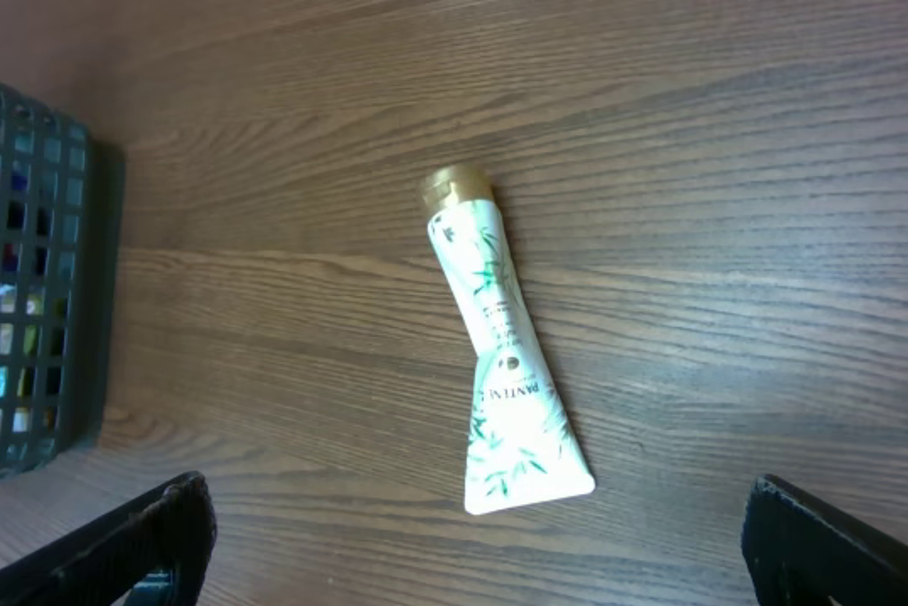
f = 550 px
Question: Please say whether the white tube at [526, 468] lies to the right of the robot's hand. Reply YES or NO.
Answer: YES

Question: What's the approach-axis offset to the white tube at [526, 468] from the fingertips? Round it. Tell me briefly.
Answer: The white tube at [526, 468] is 7 in ahead.

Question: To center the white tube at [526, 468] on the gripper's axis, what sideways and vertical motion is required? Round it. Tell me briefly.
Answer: Go 1 in right and 6 in down.

